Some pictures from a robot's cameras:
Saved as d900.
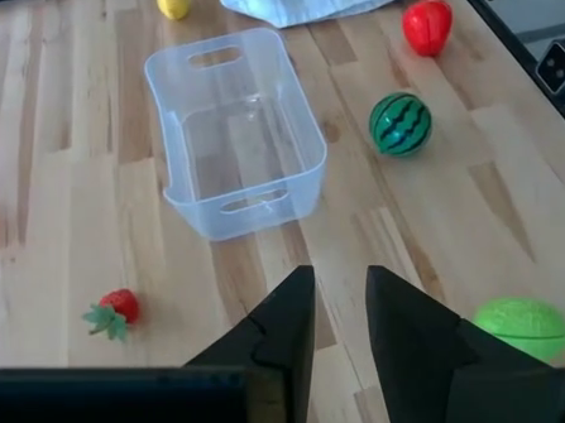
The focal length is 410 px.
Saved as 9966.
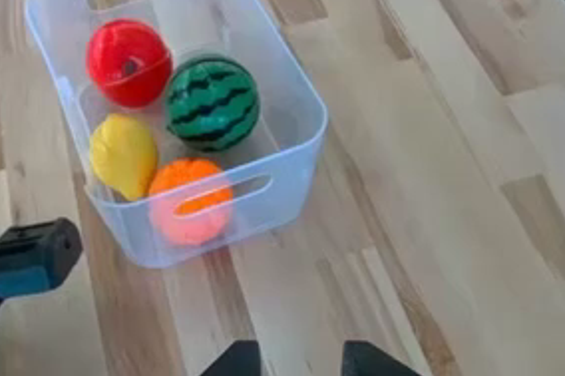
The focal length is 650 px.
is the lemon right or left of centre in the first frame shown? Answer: left
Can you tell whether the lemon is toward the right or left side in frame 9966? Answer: left
